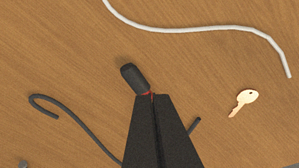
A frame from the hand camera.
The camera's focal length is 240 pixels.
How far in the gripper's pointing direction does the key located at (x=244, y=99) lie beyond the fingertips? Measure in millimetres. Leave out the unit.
103

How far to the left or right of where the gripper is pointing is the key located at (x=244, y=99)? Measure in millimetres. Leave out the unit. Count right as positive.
+126

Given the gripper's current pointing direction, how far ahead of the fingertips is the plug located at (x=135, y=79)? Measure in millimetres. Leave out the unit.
99

